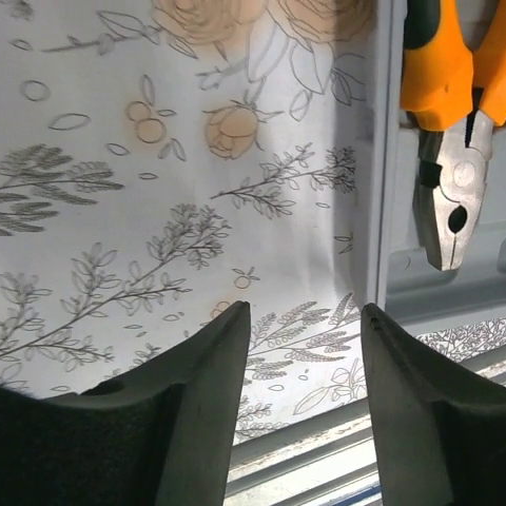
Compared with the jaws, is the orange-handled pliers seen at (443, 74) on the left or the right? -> right
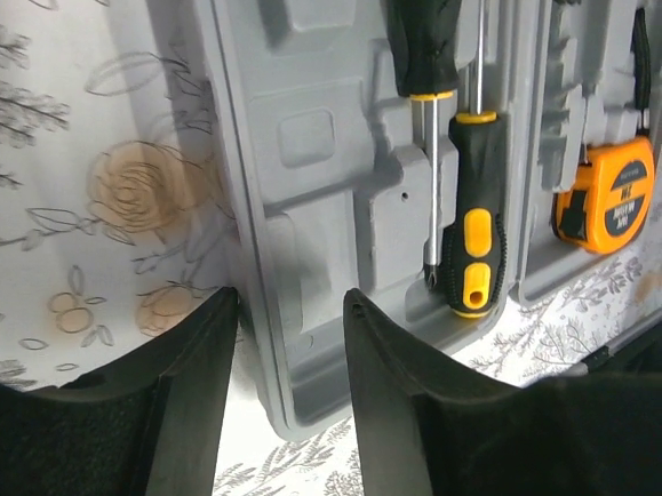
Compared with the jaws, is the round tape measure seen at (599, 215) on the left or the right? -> right
